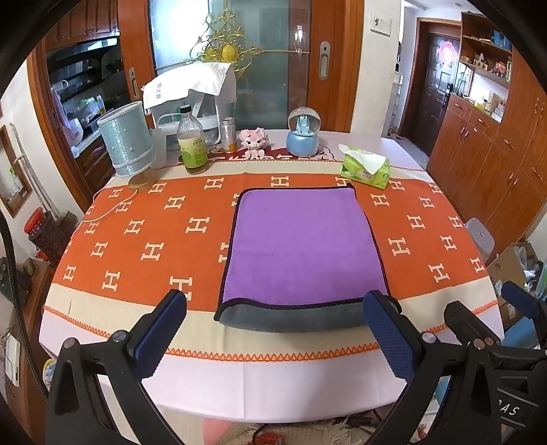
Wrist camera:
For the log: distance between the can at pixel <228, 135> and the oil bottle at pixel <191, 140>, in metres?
Approx. 0.153 m.

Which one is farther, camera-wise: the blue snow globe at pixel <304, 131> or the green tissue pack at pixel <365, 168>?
The blue snow globe.

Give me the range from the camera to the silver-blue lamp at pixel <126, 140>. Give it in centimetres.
Approx. 40.1 cm.

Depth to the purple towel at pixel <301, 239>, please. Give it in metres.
Approx. 0.407 m.

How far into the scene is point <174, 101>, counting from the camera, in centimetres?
Approx. 55.8 cm.

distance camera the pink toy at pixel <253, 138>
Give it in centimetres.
Approx. 58.7 cm.

